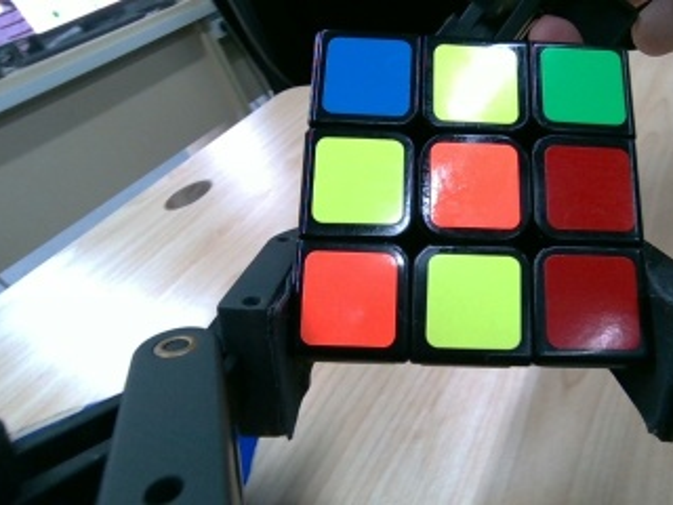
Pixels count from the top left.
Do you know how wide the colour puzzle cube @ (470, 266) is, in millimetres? 62mm
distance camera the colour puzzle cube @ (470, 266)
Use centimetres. 7.9cm
